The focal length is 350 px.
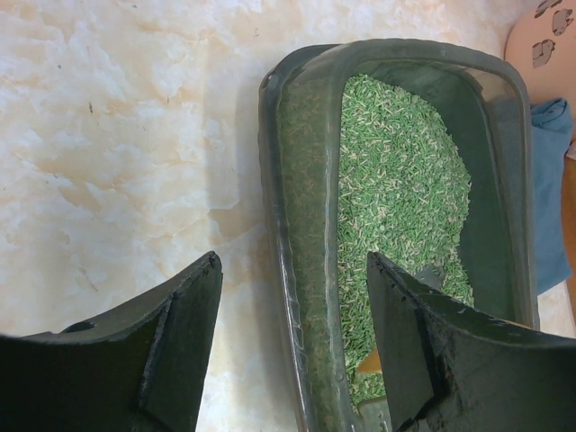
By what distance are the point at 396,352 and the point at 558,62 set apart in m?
0.480

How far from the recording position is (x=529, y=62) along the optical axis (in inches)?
17.55

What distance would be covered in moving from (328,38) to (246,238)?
0.222 metres

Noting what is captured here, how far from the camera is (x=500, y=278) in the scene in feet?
1.171

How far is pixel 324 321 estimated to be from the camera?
0.753 feet

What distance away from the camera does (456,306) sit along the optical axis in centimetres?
9.1

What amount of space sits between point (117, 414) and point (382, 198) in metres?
0.298

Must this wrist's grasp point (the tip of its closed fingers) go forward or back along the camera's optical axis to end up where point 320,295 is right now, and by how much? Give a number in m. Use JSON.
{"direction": "forward", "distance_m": 0.081}

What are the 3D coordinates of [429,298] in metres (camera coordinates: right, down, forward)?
(0.038, 0.023, 0.097)

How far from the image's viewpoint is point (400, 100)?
1.130ft

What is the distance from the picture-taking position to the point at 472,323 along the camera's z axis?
0.255 feet

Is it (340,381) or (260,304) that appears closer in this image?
(340,381)

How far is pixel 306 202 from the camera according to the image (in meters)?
0.233

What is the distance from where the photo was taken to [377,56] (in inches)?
9.12

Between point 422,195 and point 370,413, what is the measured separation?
0.201m

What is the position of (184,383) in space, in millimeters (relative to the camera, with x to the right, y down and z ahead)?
(-31, 48, 99)

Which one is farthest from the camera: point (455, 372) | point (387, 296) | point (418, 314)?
point (387, 296)

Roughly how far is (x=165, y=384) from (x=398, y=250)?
299mm

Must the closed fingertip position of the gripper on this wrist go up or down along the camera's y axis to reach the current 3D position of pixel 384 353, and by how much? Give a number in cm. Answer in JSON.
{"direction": "down", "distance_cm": 2.8}

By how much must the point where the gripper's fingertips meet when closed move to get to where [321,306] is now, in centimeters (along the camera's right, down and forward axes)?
(1.8, 4.0, 8.1)

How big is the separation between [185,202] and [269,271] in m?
0.092

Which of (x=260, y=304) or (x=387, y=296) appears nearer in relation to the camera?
(x=387, y=296)

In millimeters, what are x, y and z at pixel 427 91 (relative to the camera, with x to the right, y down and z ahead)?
(142, -132, 369)

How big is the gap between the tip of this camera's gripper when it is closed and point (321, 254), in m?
0.080

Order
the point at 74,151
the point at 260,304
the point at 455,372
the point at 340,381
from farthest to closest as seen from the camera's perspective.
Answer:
the point at 260,304, the point at 74,151, the point at 340,381, the point at 455,372

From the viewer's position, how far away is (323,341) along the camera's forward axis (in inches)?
9.09

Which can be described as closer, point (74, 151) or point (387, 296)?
point (387, 296)
